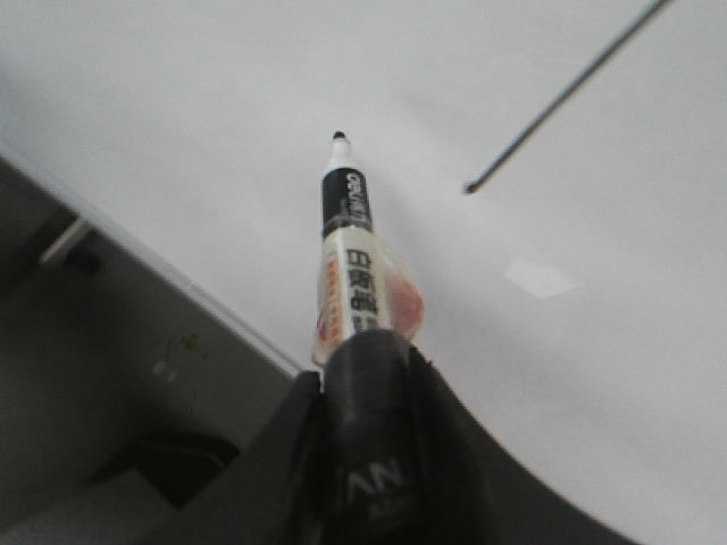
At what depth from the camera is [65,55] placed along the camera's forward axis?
36.5 centimetres

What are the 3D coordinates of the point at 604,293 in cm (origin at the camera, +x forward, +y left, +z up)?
(22.8, -9.9, -1.4)

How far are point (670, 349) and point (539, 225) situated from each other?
0.231ft

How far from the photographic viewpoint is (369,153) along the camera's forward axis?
0.264 meters

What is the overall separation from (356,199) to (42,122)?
361 millimetres

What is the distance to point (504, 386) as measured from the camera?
0.286 metres

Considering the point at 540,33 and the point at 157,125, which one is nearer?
the point at 540,33

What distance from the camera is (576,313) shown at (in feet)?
0.790

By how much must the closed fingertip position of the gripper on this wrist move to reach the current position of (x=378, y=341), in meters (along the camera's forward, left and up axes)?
(0.004, -0.001, 0.014)

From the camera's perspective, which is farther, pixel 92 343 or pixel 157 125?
pixel 92 343

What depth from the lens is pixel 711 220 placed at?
19.2 centimetres

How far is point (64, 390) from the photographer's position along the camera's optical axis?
1128 mm

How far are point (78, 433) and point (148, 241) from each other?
0.845m

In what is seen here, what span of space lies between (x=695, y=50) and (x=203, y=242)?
303 mm

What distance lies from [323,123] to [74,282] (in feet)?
3.672

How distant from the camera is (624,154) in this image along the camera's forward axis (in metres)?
0.198

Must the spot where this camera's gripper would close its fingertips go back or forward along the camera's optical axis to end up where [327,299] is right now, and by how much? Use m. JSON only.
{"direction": "forward", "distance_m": 0.023}

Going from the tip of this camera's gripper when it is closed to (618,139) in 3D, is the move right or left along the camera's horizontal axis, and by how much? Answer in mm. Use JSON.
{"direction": "right", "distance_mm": 87}

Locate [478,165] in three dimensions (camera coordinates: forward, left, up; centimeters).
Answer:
(23.3, -4.9, 3.9)

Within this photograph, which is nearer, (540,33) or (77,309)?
(540,33)

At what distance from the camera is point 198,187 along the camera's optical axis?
1.169ft

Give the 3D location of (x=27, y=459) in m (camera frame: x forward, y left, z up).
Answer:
(1.081, 0.637, -0.383)

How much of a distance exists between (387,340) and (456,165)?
13.6 centimetres

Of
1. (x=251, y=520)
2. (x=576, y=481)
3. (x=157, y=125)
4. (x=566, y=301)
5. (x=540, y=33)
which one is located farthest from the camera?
(x=157, y=125)

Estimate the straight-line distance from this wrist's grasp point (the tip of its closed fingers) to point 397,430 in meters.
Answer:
0.030

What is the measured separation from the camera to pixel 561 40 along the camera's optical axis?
0.191m

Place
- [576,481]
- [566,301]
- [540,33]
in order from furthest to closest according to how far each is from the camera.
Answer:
[576,481], [566,301], [540,33]
